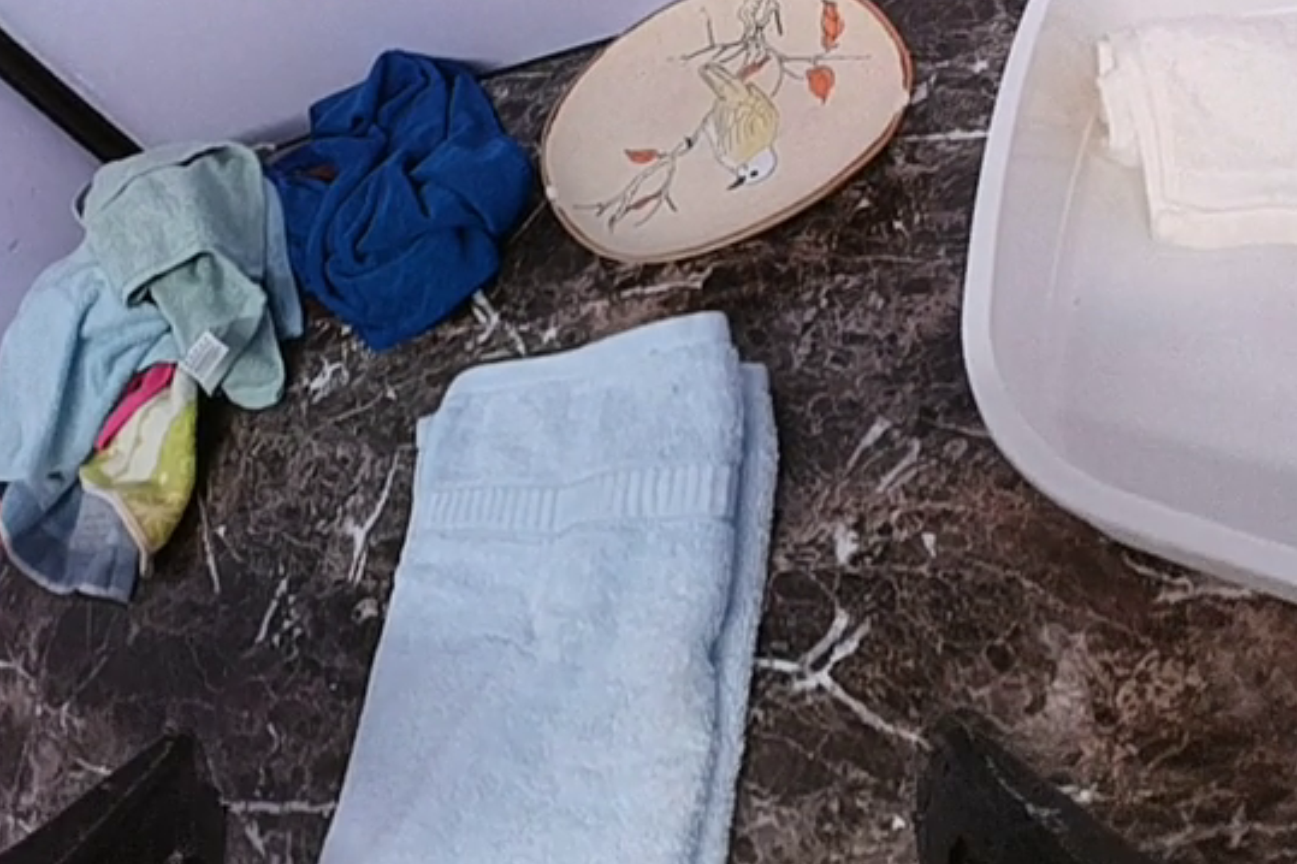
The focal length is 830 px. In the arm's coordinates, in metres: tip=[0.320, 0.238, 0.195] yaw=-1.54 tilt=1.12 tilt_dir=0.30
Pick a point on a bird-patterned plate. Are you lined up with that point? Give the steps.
Bird-patterned plate: pixel (723, 116)
Where the gripper would land if lowered vertically: (850, 823)
Offset right in the image ≈ -0.004 m
Offset up in the image ≈ 0.326 m
Image right, in the arm's axes = (cos(yaw), sin(yaw)) = (cos(-1.54), sin(-1.54)) = (0.031, -1.000)
Image up, in the arm's axes = (-sin(yaw), cos(yaw)) = (1.000, 0.031)
Move = offset right * image right + offset up * image up = -0.004 * (0.031, -1.000) + 0.326 * (1.000, 0.031) = (0.326, 0.014) m
Target = tip + move = (0.320, 0.238) + (0.326, 0.014) = (0.646, 0.252) m
Length of the move = sqrt(0.326^2 + 0.014^2) = 0.326 m
Lined up (within 0.02 m)? 0.326 >= 0.02, so no
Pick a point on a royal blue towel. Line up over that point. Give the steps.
Royal blue towel: pixel (398, 188)
Where the gripper would land if lowered vertically: (850, 823)
Offset right in the image ≈ -0.187 m
Offset up in the image ≈ 0.336 m
Image right, in the arm's axes = (cos(yaw), sin(yaw)) = (cos(-1.54), sin(-1.54)) = (0.031, -1.000)
Image up, in the arm's axes = (-sin(yaw), cos(yaw)) = (1.000, 0.031)
Move = offset right * image right + offset up * image up = -0.187 * (0.031, -1.000) + 0.336 * (1.000, 0.031) = (0.330, 0.197) m
Target = tip + move = (0.320, 0.238) + (0.330, 0.197) = (0.650, 0.435) m
Length of the move = sqrt(0.330^2 + 0.197^2) = 0.384 m
Lined up to begin with (within 0.02 m)? 0.384 >= 0.02, so no
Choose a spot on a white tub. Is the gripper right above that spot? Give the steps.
White tub: pixel (997, 273)
Where the gripper would land if lowered vertically: (850, 823)
Offset right in the image ≈ 0.082 m
Offset up in the image ≈ 0.136 m
Image right, in the arm's axes = (cos(yaw), sin(yaw)) = (cos(-1.54), sin(-1.54)) = (0.031, -1.000)
Image up, in the arm's axes = (-sin(yaw), cos(yaw)) = (1.000, 0.031)
Move = offset right * image right + offset up * image up = 0.082 * (0.031, -1.000) + 0.136 * (1.000, 0.031) = (0.139, -0.078) m
Target = tip + move = (0.320, 0.238) + (0.139, -0.078) = (0.459, 0.160) m
Length of the move = sqrt(0.139^2 + (-0.078)^2) = 0.159 m
Lined up (within 0.02 m)? 0.159 >= 0.02, so no
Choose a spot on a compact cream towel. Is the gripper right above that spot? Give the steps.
Compact cream towel: pixel (1240, 116)
Where the gripper would land if lowered vertically: (850, 823)
Offset right in the image ≈ 0.204 m
Offset up in the image ≈ 0.193 m
Image right, in the arm's axes = (cos(yaw), sin(yaw)) = (cos(-1.54), sin(-1.54)) = (0.031, -1.000)
Image up, in the arm's axes = (-sin(yaw), cos(yaw)) = (1.000, 0.031)
Move = offset right * image right + offset up * image up = 0.204 * (0.031, -1.000) + 0.193 * (1.000, 0.031) = (0.199, -0.198) m
Target = tip + move = (0.320, 0.238) + (0.199, -0.198) = (0.519, 0.040) m
Length of the move = sqrt(0.199^2 + (-0.198)^2) = 0.281 m
Lined up (within 0.02 m)? 0.281 >= 0.02, so no
